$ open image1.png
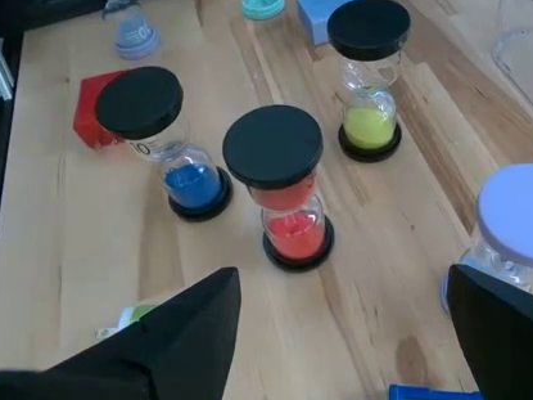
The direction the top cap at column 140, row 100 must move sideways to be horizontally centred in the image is right.
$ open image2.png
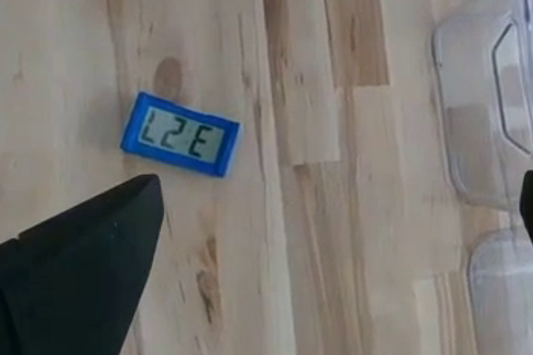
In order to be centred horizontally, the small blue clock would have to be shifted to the right.
